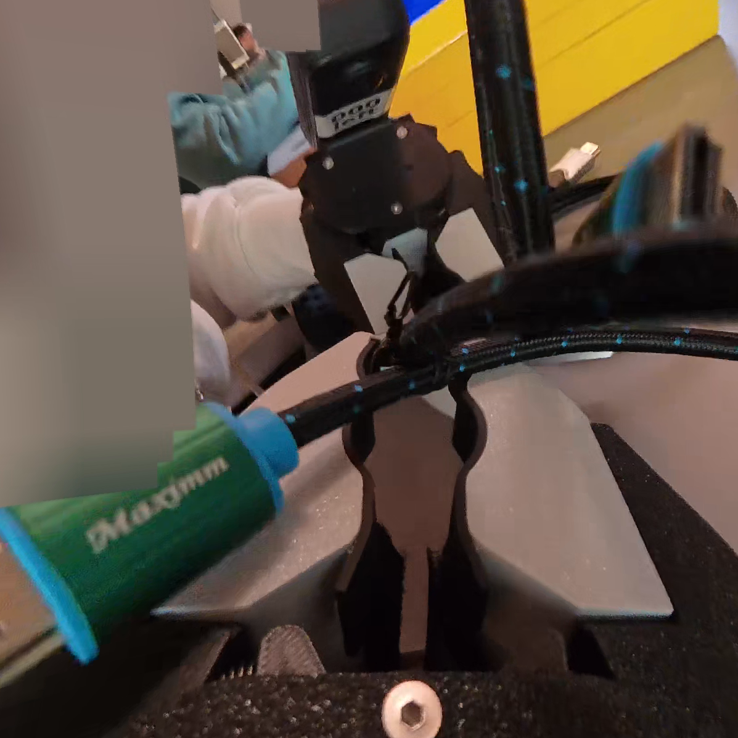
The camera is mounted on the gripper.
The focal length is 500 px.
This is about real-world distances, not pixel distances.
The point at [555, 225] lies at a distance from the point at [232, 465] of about thirty centimetres.
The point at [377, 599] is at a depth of nineteen centimetres.
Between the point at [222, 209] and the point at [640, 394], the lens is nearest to the point at [640, 394].
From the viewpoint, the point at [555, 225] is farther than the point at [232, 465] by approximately twenty-four centimetres.
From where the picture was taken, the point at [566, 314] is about six centimetres away.
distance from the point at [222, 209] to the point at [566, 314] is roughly thirty-three centimetres
